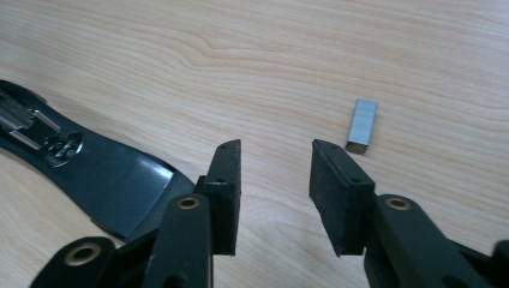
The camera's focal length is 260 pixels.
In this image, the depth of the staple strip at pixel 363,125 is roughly 0.160m.
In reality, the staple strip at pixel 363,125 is 0.013m wide.
